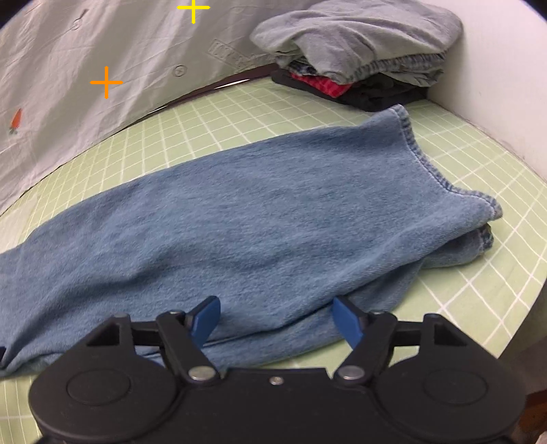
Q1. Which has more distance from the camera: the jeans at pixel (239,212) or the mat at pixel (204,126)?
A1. The mat.

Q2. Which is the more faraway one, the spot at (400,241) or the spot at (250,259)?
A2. The spot at (250,259).

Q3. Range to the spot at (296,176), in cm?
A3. 25.3 cm.

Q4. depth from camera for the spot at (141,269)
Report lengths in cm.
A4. 18.3 cm.

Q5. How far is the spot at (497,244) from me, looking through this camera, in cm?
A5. 18.5 cm.

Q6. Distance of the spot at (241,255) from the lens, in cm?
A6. 19.1 cm.

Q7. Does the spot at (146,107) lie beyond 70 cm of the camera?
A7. No.

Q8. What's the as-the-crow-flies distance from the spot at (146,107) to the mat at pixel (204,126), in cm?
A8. 20.9 cm.

